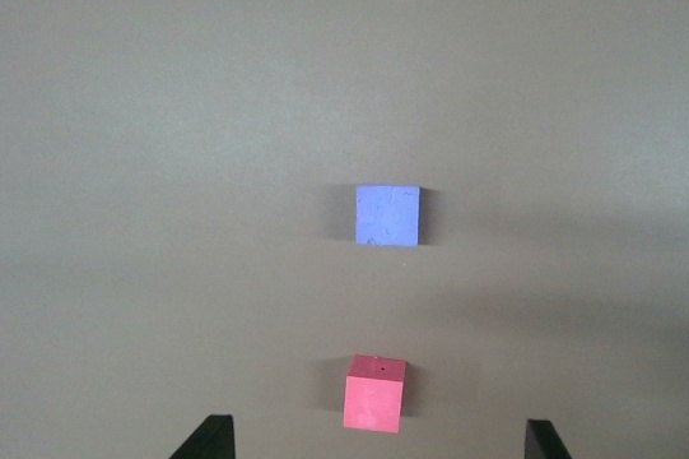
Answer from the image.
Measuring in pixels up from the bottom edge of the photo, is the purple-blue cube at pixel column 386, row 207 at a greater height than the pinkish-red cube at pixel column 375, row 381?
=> yes
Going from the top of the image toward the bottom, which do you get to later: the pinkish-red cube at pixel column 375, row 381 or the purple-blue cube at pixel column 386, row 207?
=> the pinkish-red cube
